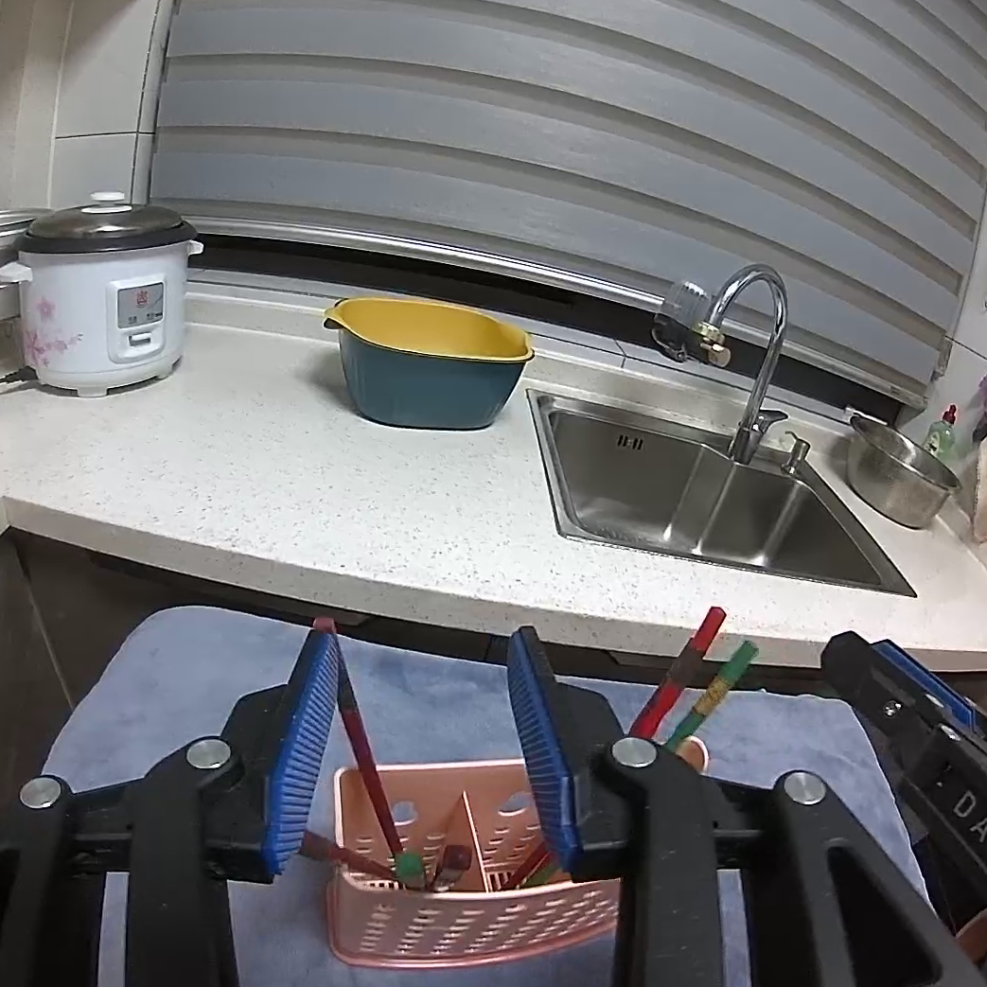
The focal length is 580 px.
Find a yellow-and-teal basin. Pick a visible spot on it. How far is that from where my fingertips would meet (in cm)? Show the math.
Where the fingertips would meet: at (418, 642), depth ≈ 13.1 cm
Yellow-and-teal basin: at (429, 378), depth ≈ 69.2 cm
Ahead = object depth − fingertip depth = 69.2 − 13.1 = 56.1 cm
Right of the fingertips ≈ 1.2 cm
Down from the fingertips ≈ -16.9 cm
Straight-line distance = √(ahead² + right² + down²) = √(56.1² + 1.2² + (-16.9)²) = 58.6 cm
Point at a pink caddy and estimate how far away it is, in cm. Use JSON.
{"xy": [467, 918], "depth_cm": 20.7}
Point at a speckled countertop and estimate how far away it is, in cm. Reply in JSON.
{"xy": [277, 483], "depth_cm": 58.5}
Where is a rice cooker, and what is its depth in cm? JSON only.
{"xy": [107, 303], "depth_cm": 60.7}
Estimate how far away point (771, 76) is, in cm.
69.2
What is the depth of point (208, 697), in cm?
40.9
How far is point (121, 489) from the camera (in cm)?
52.5
